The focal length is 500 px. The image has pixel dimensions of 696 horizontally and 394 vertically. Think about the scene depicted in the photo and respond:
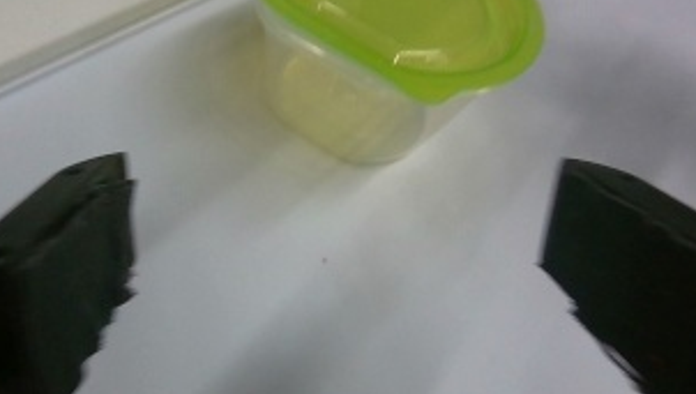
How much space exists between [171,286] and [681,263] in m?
0.13

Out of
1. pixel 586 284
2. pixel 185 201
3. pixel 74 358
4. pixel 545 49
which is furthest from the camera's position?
pixel 545 49

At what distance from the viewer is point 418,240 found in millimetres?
193

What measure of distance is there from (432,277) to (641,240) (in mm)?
111

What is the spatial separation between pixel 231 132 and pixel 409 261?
3.30 inches

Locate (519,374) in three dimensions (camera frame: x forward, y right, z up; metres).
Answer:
(0.177, 0.056, -0.059)

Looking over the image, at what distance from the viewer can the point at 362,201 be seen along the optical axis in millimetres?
195

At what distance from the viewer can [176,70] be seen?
0.663 feet

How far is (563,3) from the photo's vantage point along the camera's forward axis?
328mm

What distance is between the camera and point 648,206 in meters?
0.08

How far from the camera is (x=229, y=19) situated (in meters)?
0.23

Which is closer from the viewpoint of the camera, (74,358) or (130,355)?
(74,358)

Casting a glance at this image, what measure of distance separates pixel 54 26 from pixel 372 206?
0.465 ft

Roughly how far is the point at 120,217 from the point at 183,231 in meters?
0.09

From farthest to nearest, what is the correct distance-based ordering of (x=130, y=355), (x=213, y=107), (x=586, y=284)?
(x=213, y=107)
(x=130, y=355)
(x=586, y=284)

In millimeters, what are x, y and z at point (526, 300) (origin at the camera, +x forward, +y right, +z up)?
(194, 65, -38)

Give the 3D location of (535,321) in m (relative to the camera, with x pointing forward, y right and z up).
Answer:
(0.190, 0.066, -0.044)

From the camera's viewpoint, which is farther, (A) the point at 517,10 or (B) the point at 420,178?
(B) the point at 420,178

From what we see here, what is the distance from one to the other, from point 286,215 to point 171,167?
0.05 metres

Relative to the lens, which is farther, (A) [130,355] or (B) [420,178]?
(B) [420,178]

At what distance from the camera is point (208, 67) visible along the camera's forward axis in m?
0.21

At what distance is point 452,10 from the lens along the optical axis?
7.30 inches

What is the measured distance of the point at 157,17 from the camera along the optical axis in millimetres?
211
